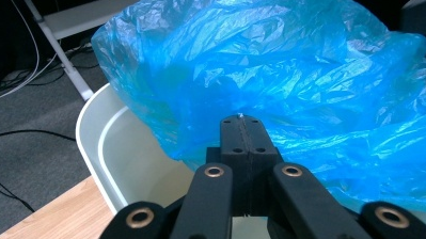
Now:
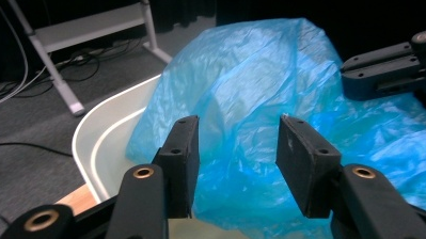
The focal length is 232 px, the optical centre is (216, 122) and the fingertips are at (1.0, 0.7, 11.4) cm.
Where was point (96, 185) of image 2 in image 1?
[103, 174]
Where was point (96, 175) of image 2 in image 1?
[104, 165]
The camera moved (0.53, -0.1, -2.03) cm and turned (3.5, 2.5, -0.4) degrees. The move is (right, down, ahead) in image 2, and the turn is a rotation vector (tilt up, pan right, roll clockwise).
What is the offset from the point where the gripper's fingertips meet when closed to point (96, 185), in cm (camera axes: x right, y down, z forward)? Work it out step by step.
Same point in image 1: (103, 174)
Lens distortion: small
With the camera's turn undone = (103, 174) rotated by (-3.5, -2.5, 0.4) degrees = (88, 190)
Shift in x = 88 − 96 = -8 px, too small to triangulate
Depth ≈ 12.1 cm
Right of the camera = (x − centre x) × depth / focal length = (96 − 216) × 12.1 / 232 = -6.3 cm
Down from the camera = (y − centre y) × depth / focal length = (185 − 122) × 12.1 / 232 = 3.3 cm
Offset = (right, down, depth) − fingertips = (-6.3, 3.3, 12.1) − (1.0, 0.7, 11.4) = (-7.3, 2.6, 0.7) cm
If I closed now, would that point be between the fingertips? no
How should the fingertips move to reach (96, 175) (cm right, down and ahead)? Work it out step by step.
Same point in image 1: (104, 165)
Lens distortion: small
With the camera's turn undone = (104, 165) rotated by (-3.5, -2.5, 0.4) degrees = (89, 180)
Shift in x = 89 − 96 = -7 px, too small to triangulate
Depth ≈ 13.2 cm
Right of the camera = (x − centre x) × depth / focal length = (96 − 216) × 13.2 / 232 = -6.8 cm
Down from the camera = (y − centre y) × depth / focal length = (175 − 122) × 13.2 / 232 = 3.0 cm
Offset = (right, down, depth) − fingertips = (-6.8, 3.0, 13.2) − (1.0, 0.7, 11.4) = (-7.8, 2.3, 1.8) cm
If I closed now, would that point be between the fingertips? no
